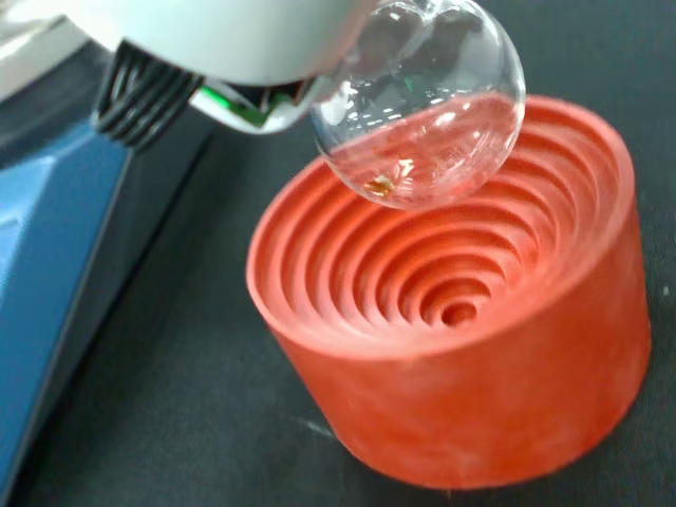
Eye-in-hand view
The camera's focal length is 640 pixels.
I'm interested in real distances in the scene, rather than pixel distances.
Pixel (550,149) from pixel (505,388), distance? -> About 6.8 centimeters
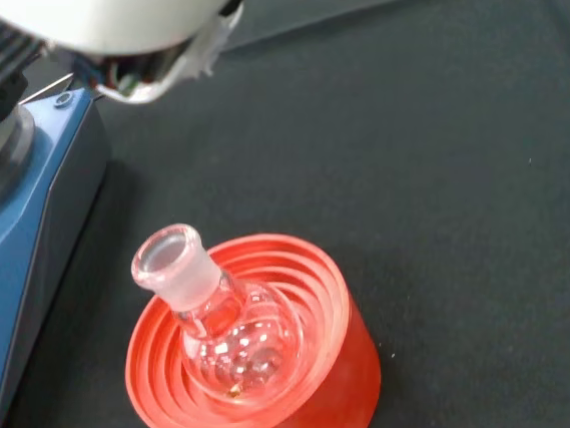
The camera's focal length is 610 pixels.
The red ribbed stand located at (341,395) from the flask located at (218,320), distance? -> About 5.3 centimeters
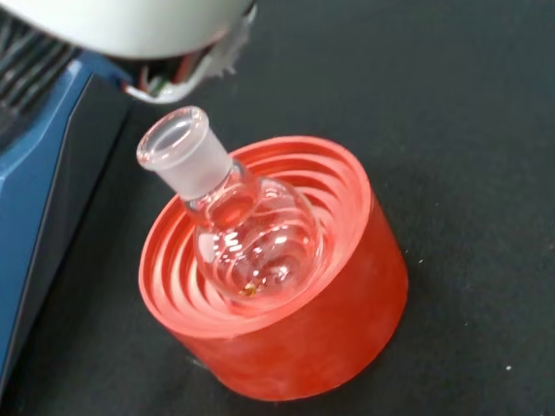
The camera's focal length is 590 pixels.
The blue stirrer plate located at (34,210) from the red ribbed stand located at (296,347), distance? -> About 17.5 centimeters
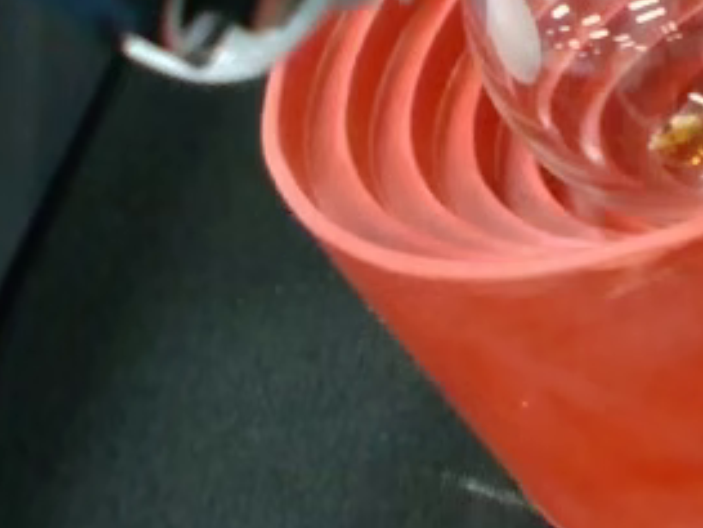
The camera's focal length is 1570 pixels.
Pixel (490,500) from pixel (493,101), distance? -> About 4.6 centimeters
